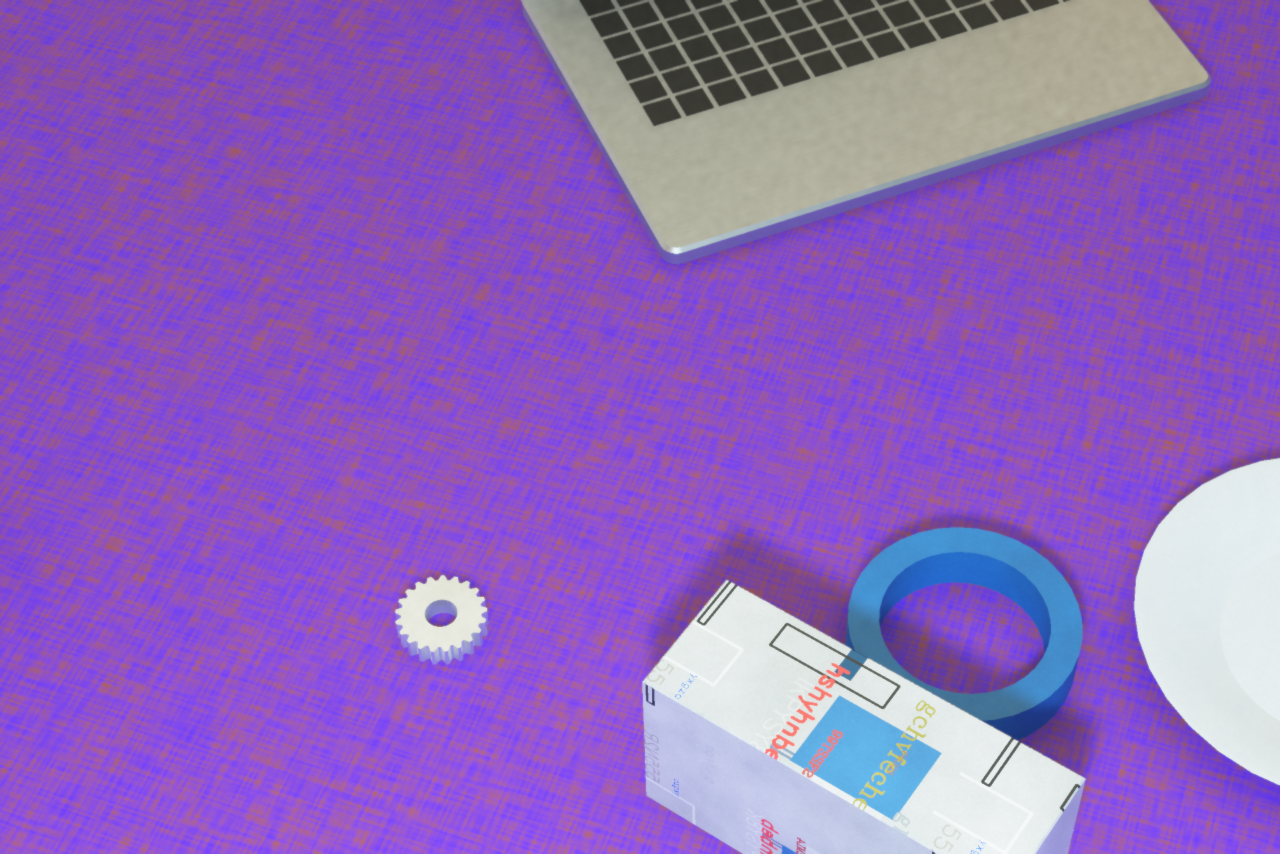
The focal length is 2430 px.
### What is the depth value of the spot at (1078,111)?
Around 1296 mm

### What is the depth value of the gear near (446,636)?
Around 1094 mm

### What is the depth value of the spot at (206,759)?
Around 1069 mm

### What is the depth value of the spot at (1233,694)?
Around 1071 mm

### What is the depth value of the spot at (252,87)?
Around 1338 mm

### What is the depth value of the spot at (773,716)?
Around 969 mm

